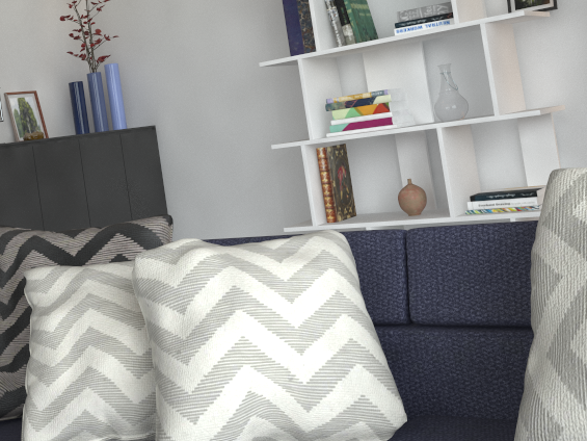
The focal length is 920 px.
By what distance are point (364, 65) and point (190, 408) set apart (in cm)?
273

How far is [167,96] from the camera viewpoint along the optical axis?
461 cm

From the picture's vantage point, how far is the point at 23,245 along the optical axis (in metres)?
1.93

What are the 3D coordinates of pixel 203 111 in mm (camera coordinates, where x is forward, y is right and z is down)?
(4506, -445, -534)

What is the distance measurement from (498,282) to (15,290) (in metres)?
0.97

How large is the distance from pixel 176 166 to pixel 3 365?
9.34 feet

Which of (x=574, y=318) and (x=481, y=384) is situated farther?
(x=481, y=384)

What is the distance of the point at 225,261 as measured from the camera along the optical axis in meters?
1.59

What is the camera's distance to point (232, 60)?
436 centimetres

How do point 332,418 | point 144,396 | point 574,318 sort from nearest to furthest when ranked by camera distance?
point 574,318 → point 332,418 → point 144,396

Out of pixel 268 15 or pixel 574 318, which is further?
pixel 268 15

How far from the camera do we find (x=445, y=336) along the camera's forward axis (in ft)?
5.30

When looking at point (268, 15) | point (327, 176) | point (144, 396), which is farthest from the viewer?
point (268, 15)

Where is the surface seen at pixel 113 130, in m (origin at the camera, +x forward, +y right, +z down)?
(4.40, -0.87, -0.43)

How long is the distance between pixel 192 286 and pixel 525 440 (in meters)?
0.56

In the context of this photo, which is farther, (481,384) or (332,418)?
(481,384)

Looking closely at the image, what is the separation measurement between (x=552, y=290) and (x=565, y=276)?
3 cm

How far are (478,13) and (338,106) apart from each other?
66cm

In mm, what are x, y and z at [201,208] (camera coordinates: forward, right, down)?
(4609, -463, -59)

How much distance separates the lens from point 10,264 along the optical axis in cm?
193

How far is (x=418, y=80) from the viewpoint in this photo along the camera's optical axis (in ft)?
12.6

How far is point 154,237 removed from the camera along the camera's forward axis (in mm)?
1929

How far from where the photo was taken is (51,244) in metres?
1.93
